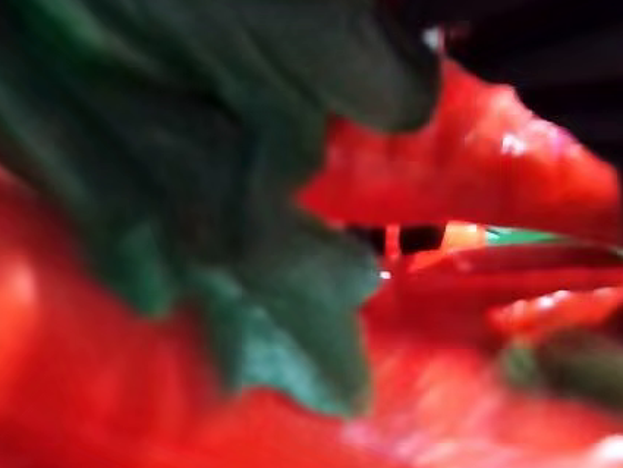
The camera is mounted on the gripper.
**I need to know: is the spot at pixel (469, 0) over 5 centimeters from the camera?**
yes

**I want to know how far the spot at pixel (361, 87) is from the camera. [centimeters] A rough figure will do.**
About 8 centimeters from the camera.

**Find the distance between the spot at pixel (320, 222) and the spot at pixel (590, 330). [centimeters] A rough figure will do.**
Estimated: 6 centimeters.

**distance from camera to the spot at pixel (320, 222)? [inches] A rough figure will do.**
Its depth is about 4 inches.

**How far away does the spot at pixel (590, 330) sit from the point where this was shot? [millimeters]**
Roughly 92 millimeters.

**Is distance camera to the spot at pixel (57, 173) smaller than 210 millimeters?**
yes

